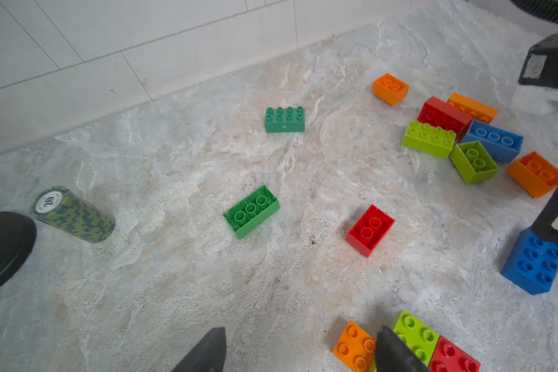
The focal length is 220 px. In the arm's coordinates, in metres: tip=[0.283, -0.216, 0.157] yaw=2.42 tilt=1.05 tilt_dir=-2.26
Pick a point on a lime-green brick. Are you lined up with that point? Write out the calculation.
Lime-green brick: pixel (476, 166)
Spot straight below the gripper: (308, 349)
Offset right in the image ~ 0.213 m
Offset up in the image ~ 0.182 m
Image right, in the arm's axes = (cos(yaw), sin(yaw)) = (cos(2.42), sin(2.42)) = (-0.751, 0.661)
Image up, in the arm's axes = (-sin(yaw), cos(yaw)) = (-0.661, -0.751)
Move = offset right * image right + offset up * image up = 0.213 * (-0.751, 0.661) + 0.182 * (-0.661, -0.751) = (-0.280, 0.004) m
Goal = tip + move = (0.283, -0.216) + (-0.280, 0.004) = (0.003, -0.212) m
Length of the move = sqrt((-0.280)**2 + 0.004**2) = 0.280 m
Lined up (within 0.02 m)? 0.280 >= 0.02, so no
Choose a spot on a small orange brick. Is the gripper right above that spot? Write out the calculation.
Small orange brick: pixel (354, 348)
Spot straight below the gripper: (308, 349)
Offset right in the image ~ 0.041 m
Offset up in the image ~ 0.000 m
Image right, in the arm's axes = (cos(yaw), sin(yaw)) = (cos(2.42), sin(2.42)) = (-0.751, 0.661)
Image up, in the arm's axes = (-sin(yaw), cos(yaw)) = (-0.661, -0.751)
Move = offset right * image right + offset up * image up = 0.041 * (-0.751, 0.661) + 0.000 * (-0.661, -0.751) = (-0.031, 0.027) m
Goal = tip + move = (0.283, -0.216) + (-0.031, 0.027) = (0.252, -0.189) m
Length of the move = sqrt((-0.031)**2 + 0.027**2) = 0.041 m
Lined up (within 0.02 m)? 0.041 >= 0.02, so no
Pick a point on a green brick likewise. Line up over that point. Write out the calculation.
Green brick likewise: pixel (246, 215)
Spot straight below the gripper: (308, 349)
Offset right in the image ~ -0.072 m
Offset up in the image ~ 0.129 m
Image right, in the arm's axes = (cos(yaw), sin(yaw)) = (cos(2.42), sin(2.42)) = (-0.751, 0.661)
Image up, in the arm's axes = (-sin(yaw), cos(yaw)) = (-0.661, -0.751)
Move = offset right * image right + offset up * image up = -0.072 * (-0.751, 0.661) + 0.129 * (-0.661, -0.751) = (-0.031, -0.144) m
Goal = tip + move = (0.283, -0.216) + (-0.031, -0.144) = (0.252, -0.360) m
Length of the move = sqrt((-0.031)**2 + (-0.144)**2) = 0.147 m
Lined up before moving (within 0.02 m)? 0.147 >= 0.02, so no
